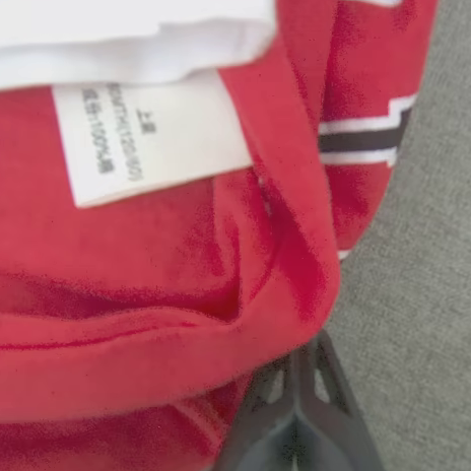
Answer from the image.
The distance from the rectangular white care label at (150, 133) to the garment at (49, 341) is thirty-nine millimetres.
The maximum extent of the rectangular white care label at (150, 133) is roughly thirty-one millimetres.
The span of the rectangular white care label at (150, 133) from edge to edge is eighteen millimetres.
